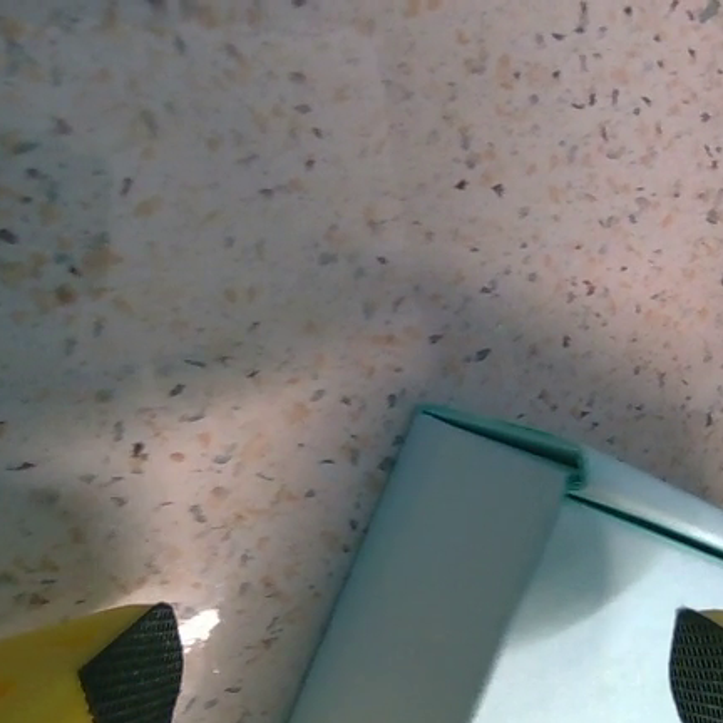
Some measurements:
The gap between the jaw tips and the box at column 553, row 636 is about 2 centimetres.
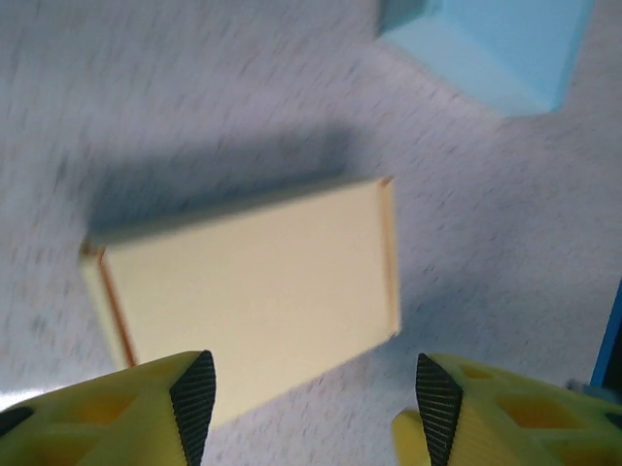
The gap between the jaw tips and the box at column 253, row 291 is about 9 centimetres.
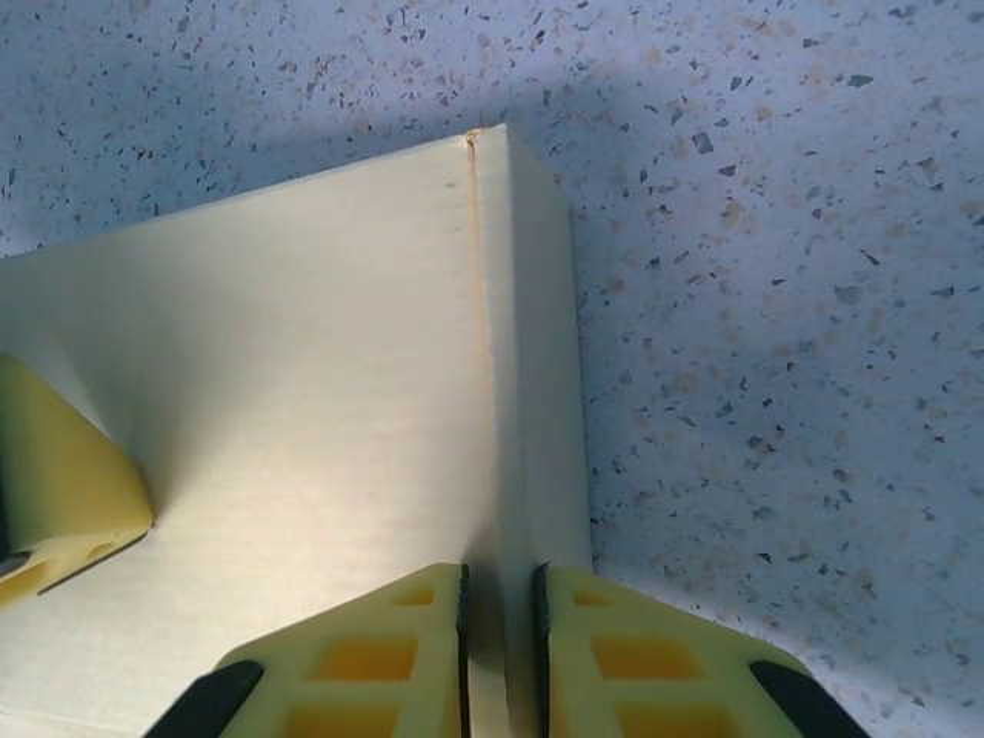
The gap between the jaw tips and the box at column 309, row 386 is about 5 centimetres.
